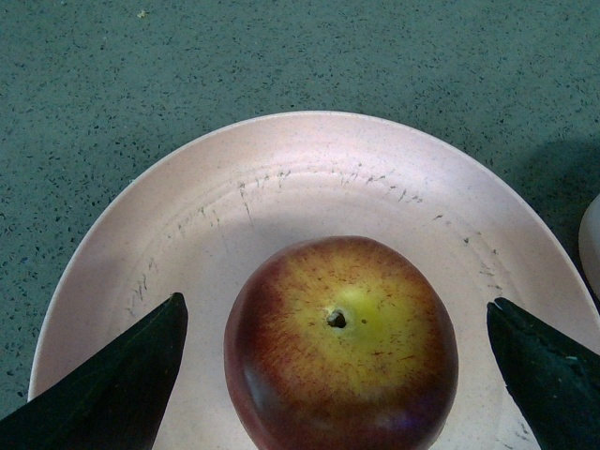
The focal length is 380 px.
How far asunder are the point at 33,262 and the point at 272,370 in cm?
14.7

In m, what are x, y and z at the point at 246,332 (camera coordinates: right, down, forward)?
(-0.015, 0.029, 0.105)

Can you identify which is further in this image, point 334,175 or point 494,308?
point 334,175

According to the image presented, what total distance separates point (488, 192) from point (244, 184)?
0.396 ft

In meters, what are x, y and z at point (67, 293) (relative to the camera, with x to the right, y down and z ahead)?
(-0.093, 0.026, 0.149)

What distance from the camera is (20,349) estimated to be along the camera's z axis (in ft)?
0.53

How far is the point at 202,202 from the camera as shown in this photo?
0.19 metres

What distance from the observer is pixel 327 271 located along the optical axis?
110mm

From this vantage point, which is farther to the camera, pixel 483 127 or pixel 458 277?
pixel 483 127

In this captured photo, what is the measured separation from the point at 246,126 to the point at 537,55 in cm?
21.9

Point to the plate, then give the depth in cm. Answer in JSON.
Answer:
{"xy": [281, 187], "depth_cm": 19.7}

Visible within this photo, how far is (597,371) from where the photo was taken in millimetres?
71

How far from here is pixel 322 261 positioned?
0.369 ft

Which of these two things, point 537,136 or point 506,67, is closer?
point 537,136

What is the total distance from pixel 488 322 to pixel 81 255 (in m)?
0.15

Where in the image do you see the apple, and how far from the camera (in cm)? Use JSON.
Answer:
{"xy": [342, 342], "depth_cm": 10.0}

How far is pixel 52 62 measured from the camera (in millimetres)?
234

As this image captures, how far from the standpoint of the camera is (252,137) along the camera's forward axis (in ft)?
0.62

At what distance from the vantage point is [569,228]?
7.91 inches
